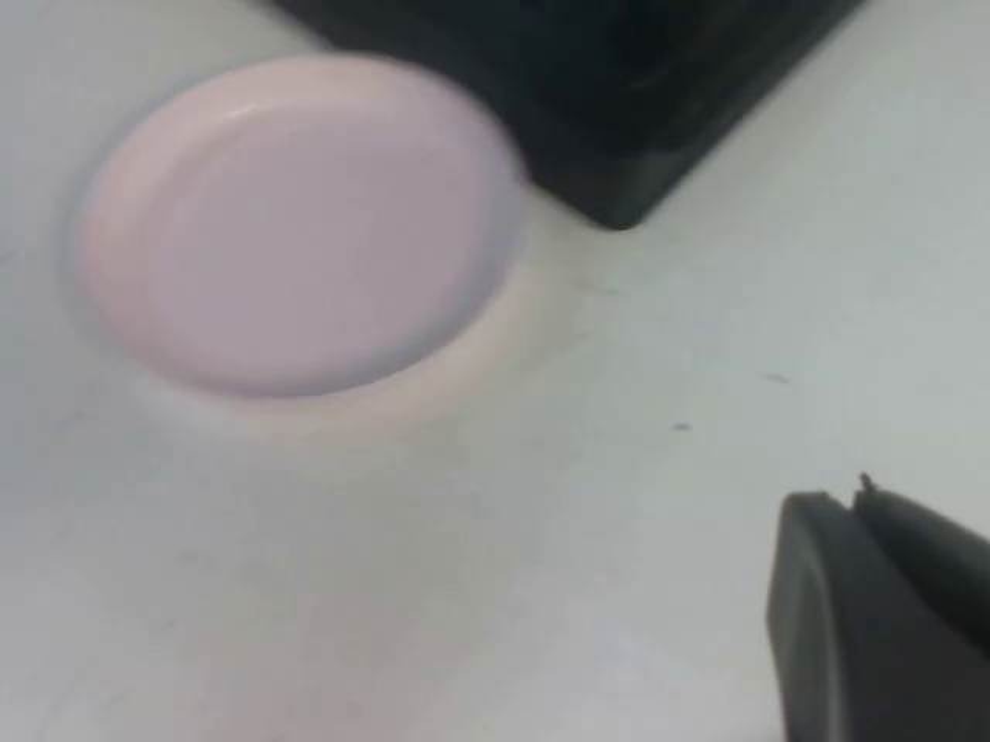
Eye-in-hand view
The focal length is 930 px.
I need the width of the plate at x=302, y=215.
195 millimeters.
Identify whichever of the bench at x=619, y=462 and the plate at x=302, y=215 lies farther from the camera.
The plate.
